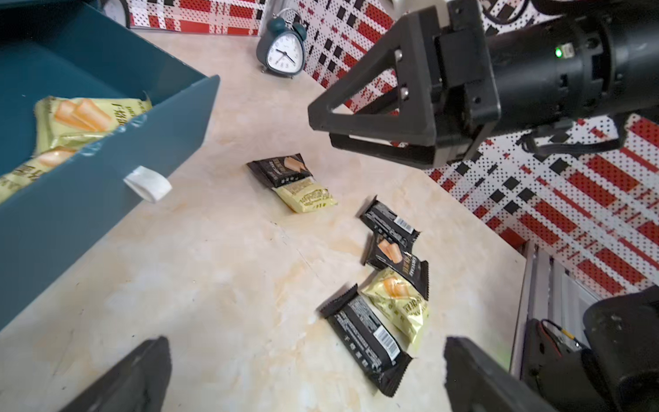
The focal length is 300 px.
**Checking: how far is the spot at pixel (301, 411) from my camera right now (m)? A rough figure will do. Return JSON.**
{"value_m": 0.24}

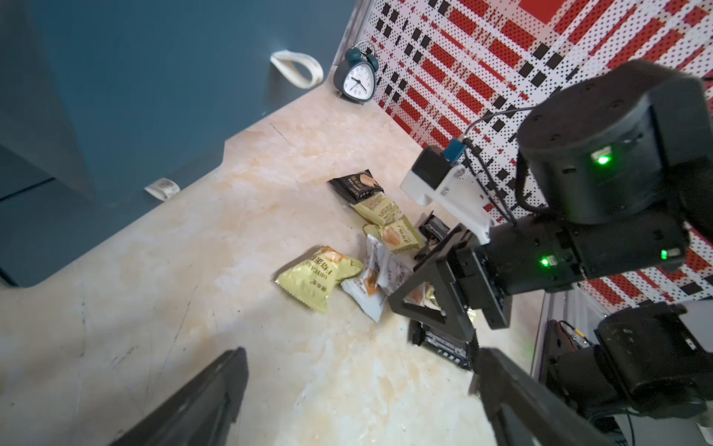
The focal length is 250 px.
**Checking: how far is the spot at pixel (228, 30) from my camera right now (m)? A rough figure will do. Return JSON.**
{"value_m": 0.09}

